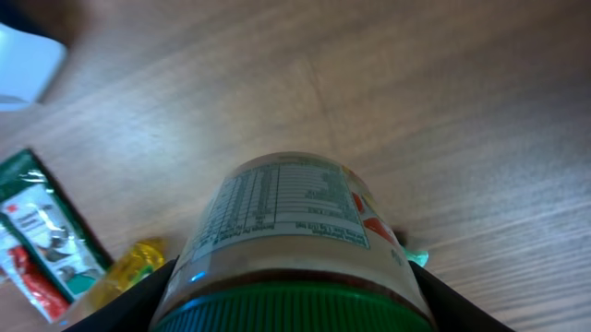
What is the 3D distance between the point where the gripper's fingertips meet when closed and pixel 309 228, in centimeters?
3.1

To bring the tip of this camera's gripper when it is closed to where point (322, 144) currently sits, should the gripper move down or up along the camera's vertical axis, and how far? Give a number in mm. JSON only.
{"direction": "up", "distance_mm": 55}

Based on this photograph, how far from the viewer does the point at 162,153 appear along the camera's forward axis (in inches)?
11.97

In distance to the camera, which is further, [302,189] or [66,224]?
[66,224]

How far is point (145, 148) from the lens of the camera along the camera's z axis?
0.998ft

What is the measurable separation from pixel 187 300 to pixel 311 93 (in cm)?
23.1

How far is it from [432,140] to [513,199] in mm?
100

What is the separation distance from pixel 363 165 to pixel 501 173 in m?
0.127

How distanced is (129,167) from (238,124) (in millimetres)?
129

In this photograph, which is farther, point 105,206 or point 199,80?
point 105,206

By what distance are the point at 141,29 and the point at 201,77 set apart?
0.220ft

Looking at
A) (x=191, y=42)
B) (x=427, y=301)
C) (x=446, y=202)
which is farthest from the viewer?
(x=446, y=202)

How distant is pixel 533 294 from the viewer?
1.024 feet

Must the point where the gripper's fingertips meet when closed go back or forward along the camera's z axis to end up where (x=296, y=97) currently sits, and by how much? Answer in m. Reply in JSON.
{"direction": "forward", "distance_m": 0.178}

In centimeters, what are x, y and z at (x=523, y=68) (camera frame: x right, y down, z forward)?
(19.1, -8.0, 24.6)

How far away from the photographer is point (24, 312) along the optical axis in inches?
15.76

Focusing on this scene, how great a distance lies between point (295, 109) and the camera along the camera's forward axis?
276 mm

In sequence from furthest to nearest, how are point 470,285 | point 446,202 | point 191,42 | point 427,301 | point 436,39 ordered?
point 470,285 > point 446,202 > point 191,42 > point 436,39 > point 427,301

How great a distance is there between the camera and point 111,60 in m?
0.279

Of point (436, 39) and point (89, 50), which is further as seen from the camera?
point (89, 50)

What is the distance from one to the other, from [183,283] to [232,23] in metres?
0.243

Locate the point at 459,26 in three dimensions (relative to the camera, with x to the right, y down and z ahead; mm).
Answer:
(135, -113, 241)

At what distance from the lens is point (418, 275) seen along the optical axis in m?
0.080

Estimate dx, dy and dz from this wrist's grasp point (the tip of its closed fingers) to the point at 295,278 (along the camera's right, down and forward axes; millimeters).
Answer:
(1, -12, -35)

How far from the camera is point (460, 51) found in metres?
0.246

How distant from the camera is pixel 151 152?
0.305 meters

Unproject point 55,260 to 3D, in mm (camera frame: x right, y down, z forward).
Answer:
(-274, 110, 343)
